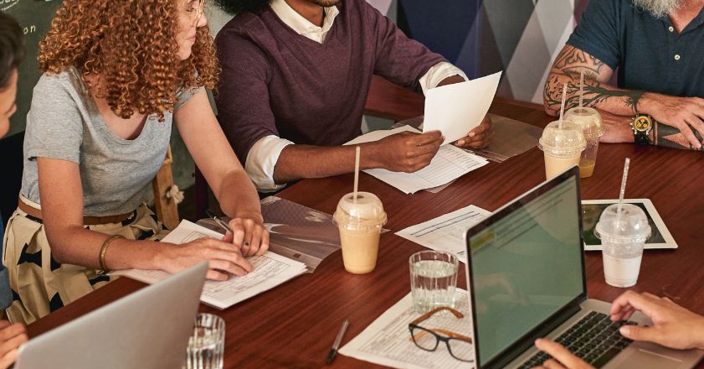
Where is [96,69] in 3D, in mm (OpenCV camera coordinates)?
(-545, -246, 2150)

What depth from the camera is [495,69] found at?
13.6 feet

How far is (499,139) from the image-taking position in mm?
2553

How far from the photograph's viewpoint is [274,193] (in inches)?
102

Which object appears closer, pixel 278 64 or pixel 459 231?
pixel 459 231

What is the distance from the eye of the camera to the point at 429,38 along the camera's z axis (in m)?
4.27

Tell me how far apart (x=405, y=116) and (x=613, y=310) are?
4.69ft

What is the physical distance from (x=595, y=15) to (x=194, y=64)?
1248 mm

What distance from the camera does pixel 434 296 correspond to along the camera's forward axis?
5.58 ft

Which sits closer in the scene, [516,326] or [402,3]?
[516,326]

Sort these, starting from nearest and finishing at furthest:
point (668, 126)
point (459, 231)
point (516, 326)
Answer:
1. point (516, 326)
2. point (459, 231)
3. point (668, 126)

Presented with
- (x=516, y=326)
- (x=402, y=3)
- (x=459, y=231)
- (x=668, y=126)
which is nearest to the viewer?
(x=516, y=326)

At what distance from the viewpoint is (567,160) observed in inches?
87.4

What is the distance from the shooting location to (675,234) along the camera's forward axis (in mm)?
2012

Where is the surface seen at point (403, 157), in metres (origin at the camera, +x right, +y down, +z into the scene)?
(0.12, -0.06, 2.27)

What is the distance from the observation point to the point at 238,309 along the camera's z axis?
1722 mm

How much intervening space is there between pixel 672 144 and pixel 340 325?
124 centimetres

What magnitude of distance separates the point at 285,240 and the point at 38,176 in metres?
0.54

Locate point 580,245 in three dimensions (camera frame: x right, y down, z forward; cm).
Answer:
(39, 10, 168)

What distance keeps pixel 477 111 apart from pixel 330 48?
1.87 feet

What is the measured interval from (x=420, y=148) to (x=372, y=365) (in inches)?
32.2

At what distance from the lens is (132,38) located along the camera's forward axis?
6.88 ft

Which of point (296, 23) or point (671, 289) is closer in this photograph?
point (671, 289)
